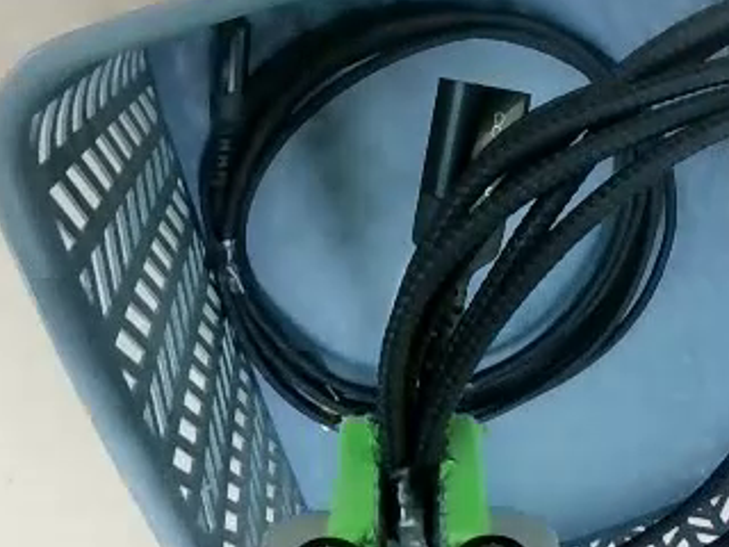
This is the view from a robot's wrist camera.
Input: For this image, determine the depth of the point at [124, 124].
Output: ~21.5 centimetres
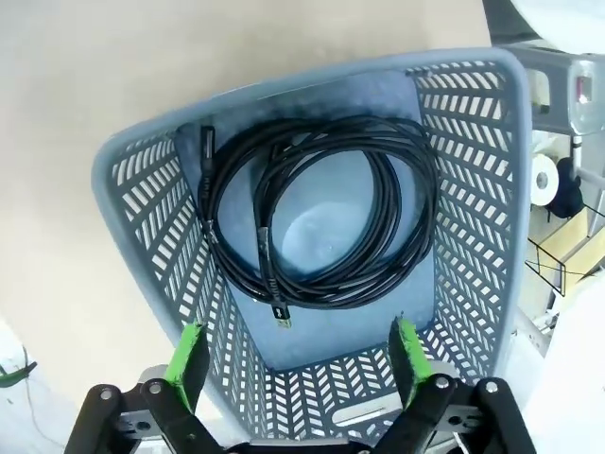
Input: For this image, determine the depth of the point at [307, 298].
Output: ~31.1 centimetres
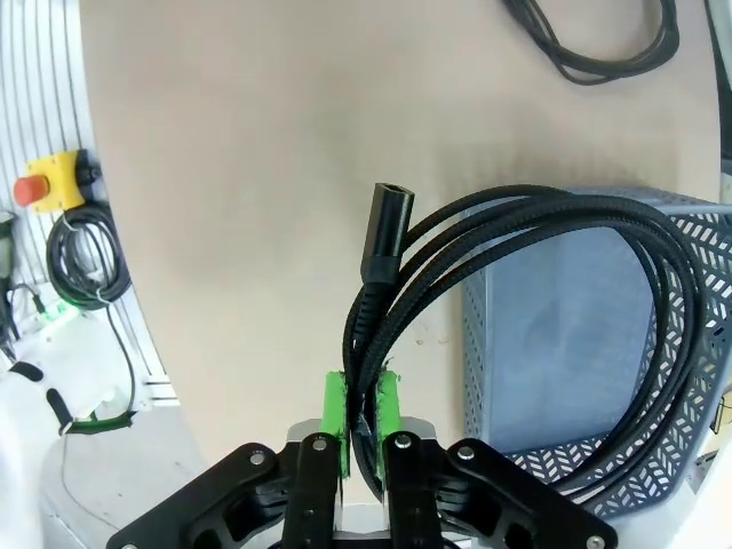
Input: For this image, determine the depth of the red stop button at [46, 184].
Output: ~39.1 centimetres
